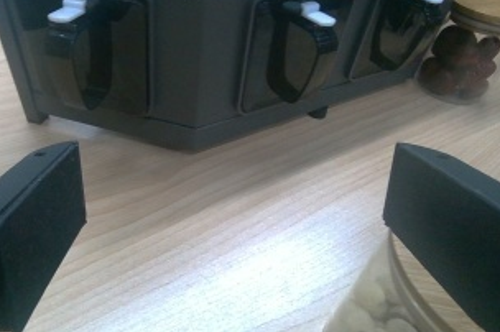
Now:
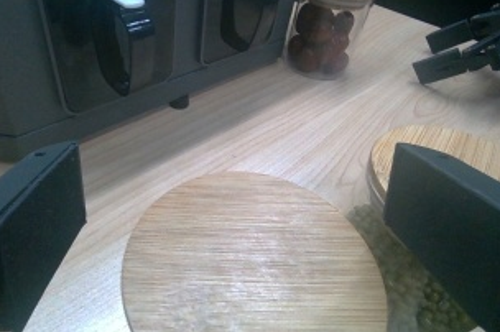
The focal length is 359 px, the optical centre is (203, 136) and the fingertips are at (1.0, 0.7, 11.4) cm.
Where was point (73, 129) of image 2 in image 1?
[235, 126]
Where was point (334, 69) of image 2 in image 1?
[471, 95]
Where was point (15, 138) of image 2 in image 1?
[194, 130]
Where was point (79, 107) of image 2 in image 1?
[249, 108]
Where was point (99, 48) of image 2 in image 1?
[271, 58]
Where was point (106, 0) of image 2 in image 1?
[294, 17]
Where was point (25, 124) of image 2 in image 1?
[205, 118]
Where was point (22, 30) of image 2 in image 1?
[229, 38]
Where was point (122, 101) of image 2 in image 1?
[283, 106]
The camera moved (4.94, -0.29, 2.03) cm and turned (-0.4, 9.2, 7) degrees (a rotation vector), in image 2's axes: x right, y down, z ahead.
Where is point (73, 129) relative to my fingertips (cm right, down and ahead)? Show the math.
Same point in image 1: (235, 126)
Lens distortion: small
Corrected for the turn = (235, 126) rotated by (0.4, -9.2, -7) degrees = (176, 123)
Disparity in x = 176 - 73 = 103 px
Pixels from centre = 176 - 203 = -27 px
Depth = (focal length * move right - pixels from centre * move ahead) / disparity = (359 * 4.94 - (-27) * 2.03) / 103 = (1773.46 - (-54.81)) / 103 = 1828.27 / 103 = 17.8 cm
Right of the camera = (x - centre x) * depth / focal length = (73 - 203) * 17.8 / 359 = -6.4 cm
Down from the camera = (y - centre y) * depth / focal length = (129 - 136) * 17.8 / 359 = -0.3 cm
Offset = (right, down, depth) - fingertips = (-6.4, -0.3, 17.8) - (1.0, 0.7, 11.4) = (-7.4, -1.0, 6.4) cm
Would closing now pinch that exact spot? no
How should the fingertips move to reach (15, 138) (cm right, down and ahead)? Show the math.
Same point in image 1: (194, 130)
Lens distortion: small
Corrected for the turn = (194, 130) rotated by (0.4, -9.2, -7) degrees = (135, 132)
Disparity in x = 135 - 15 = 120 px
Pixels from centre = 135 - 203 = -68 px
Depth = (focal length * move right - pixels from centre * move ahead) / disparity = (359 * 4.94 - (-68) * 2.03) / 120 = (1773.46 - (-138.04)) / 120 = 1911.5 / 120 = 15.9 cm
Right of the camera = (x - centre x) * depth / focal length = (15 - 203) * 15.9 / 359 = -8.3 cm
Down from the camera = (y - centre y) * depth / focal length = (138 - 136) * 15.9 / 359 = 0.1 cm
Offset = (right, down, depth) - fingertips = (-8.3, 0.1, 15.9) - (1.0, 0.7, 11.4) = (-9.3, -0.6, 4.5) cm
Would closing now pinch that exact spot? no
